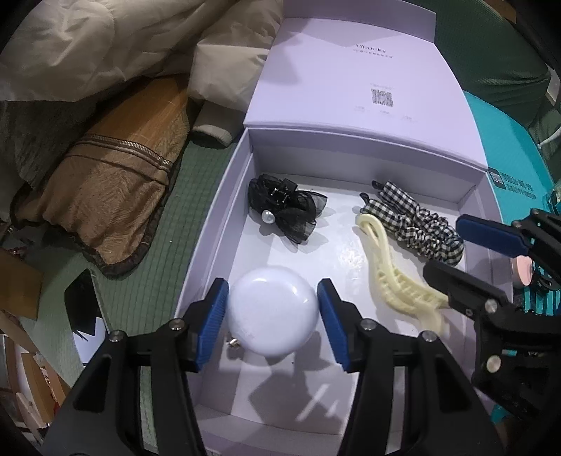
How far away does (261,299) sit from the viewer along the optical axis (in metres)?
0.097

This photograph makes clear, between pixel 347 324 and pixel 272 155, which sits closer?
pixel 347 324

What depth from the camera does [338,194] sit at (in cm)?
19.6

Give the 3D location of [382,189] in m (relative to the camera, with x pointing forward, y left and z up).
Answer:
(0.179, -0.098, 0.038)

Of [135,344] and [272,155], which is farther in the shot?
[272,155]

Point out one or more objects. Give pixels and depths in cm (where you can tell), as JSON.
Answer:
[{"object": "black bow", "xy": [288, 210], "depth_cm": 17.2}, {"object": "box", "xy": [210, 225]}, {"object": "white case", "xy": [272, 310], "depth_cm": 9.5}]

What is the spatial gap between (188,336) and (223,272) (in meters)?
0.099

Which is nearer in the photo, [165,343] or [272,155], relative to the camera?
[165,343]

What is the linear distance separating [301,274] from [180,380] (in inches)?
5.23

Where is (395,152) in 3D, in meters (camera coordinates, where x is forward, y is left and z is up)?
(0.152, -0.100, 0.065)

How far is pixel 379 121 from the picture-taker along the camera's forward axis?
5.77 inches

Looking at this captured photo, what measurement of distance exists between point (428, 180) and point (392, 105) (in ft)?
0.257

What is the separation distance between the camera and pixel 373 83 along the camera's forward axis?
0.512 feet

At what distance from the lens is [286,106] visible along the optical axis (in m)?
0.161

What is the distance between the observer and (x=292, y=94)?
0.164 metres

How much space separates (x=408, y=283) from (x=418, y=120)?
0.141 meters

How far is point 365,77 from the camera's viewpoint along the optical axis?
159 millimetres

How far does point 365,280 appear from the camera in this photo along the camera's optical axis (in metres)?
0.161
